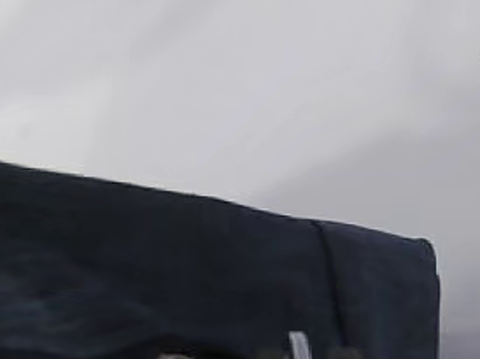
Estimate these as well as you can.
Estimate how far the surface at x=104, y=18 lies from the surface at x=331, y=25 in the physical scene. In the real scene, the surface at x=331, y=25 and the surface at x=104, y=18 are separated by 6.3 in, point to point.
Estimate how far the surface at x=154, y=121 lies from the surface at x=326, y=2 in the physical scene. In the real scene, the surface at x=326, y=2 and the surface at x=154, y=121 are separated by 4.2 in, point to point.
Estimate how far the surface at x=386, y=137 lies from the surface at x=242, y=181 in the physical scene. In the real scene, the surface at x=242, y=181 and the surface at x=386, y=137 are separated by 2.8 in, point to point.
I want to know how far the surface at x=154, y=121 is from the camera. From where the picture was taken, the surface at x=154, y=121 is about 18.0 in away.
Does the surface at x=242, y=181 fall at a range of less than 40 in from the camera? yes
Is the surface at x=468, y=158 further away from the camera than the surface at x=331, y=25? no
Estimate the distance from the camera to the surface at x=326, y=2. The estimated depth of the surface at x=326, y=2 from the camera is 17.2 in.
